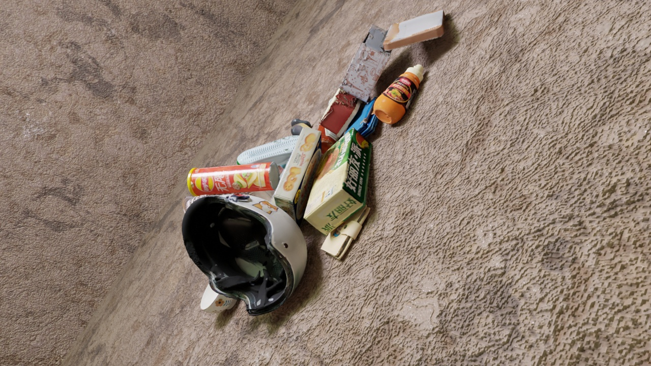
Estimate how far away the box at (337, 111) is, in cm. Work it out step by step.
Edges: (350, 94), (327, 135)
Physical size across the view ≈ 11.8 cm
Apparent size = sqrt((350 - 327)^2 + (135 - 94)^2) = 47 px
Focal length ≈ 470 px
Distance from the camera = focal length * physical size / apparent size = 470 * 11.8 / 47 = 118.0 cm
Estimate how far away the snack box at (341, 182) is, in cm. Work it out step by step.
Edges: (355, 129), (323, 234)
Physical size across the view ≈ 22.6 cm
Apparent size = sqrt((355 - 323)^2 + (234 - 129)^2) = 110 px
Distance from the camera = focal length * physical size / apparent size = 470 * 22.6 / 110 = 96.6 cm
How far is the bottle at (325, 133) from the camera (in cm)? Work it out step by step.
Edges: (334, 95), (321, 152)
Physical size across the view ≈ 15.6 cm
Apparent size = sqrt((334 - 321)^2 + (152 - 95)^2) = 58 px
Distance from the camera = focal length * physical size / apparent size = 470 * 15.6 / 58 = 126.4 cm
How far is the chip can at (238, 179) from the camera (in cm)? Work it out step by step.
Edges: (187, 183), (279, 175)
Physical size across the view ≈ 22.6 cm
Apparent size = sqrt((279 - 187)^2 + (183 - 175)^2) = 92 px
Distance from the camera = focal length * physical size / apparent size = 470 * 22.6 / 92 = 115.5 cm
